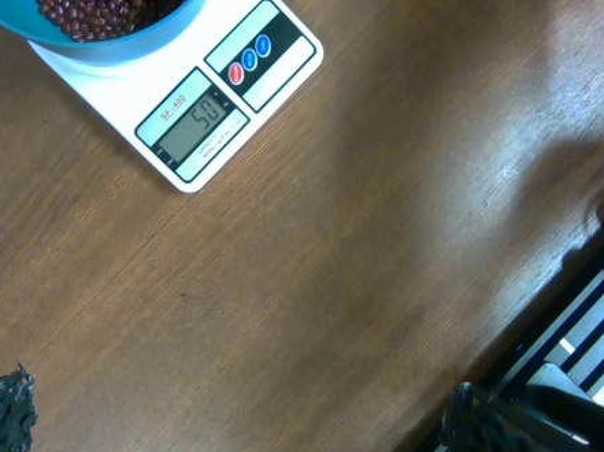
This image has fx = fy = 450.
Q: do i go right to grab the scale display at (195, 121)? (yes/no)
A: No.
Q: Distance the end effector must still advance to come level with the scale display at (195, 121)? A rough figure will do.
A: About 26 cm.
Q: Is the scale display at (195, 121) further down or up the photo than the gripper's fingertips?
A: Up.
